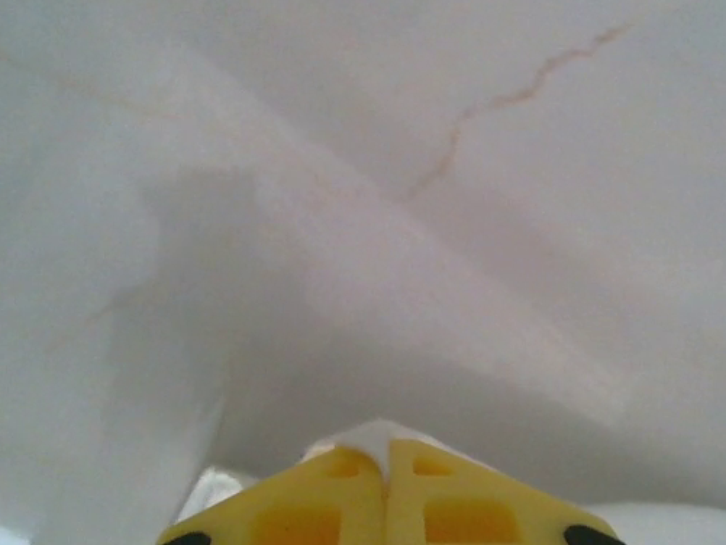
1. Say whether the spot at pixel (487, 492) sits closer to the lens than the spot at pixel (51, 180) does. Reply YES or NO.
YES.
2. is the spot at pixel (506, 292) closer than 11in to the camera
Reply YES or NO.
YES.
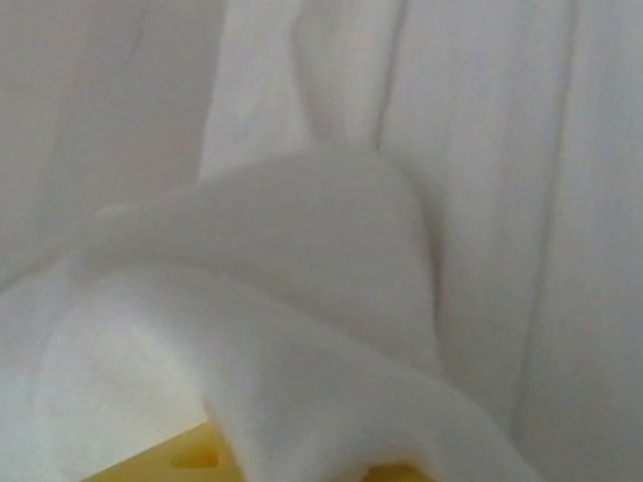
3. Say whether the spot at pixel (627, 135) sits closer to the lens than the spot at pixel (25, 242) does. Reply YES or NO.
YES.
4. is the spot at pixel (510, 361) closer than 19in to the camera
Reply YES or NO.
YES.
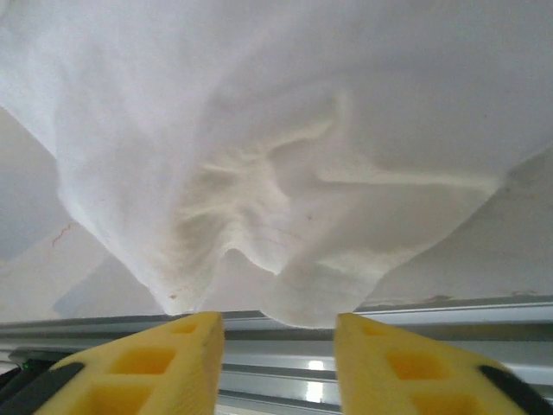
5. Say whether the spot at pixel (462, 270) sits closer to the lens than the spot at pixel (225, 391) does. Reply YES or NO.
YES.
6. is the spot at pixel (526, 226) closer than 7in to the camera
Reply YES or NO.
YES.
